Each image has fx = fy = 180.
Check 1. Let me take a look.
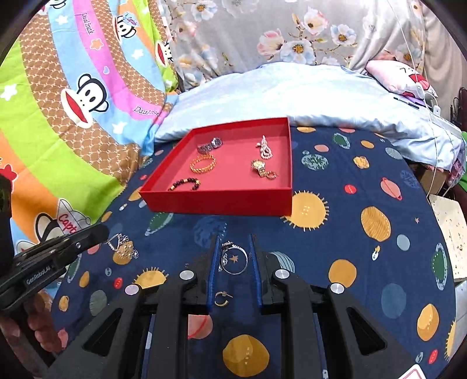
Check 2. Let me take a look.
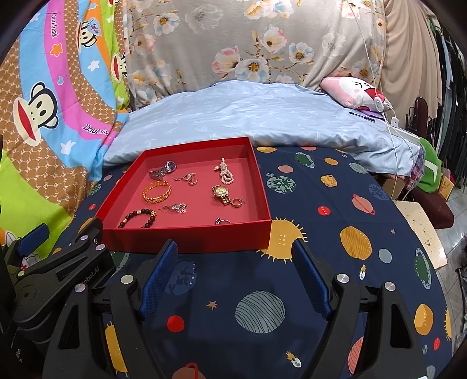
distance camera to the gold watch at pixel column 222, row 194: 278 mm
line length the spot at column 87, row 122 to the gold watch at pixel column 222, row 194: 606 mm
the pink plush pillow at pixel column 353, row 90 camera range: 703 mm
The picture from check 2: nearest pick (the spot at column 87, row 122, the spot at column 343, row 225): The spot at column 343, row 225
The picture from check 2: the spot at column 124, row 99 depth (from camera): 764 mm
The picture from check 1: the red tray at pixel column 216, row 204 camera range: 248 mm
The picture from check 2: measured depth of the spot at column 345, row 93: 733 mm
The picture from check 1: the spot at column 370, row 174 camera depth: 252 mm
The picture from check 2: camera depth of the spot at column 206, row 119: 540 mm
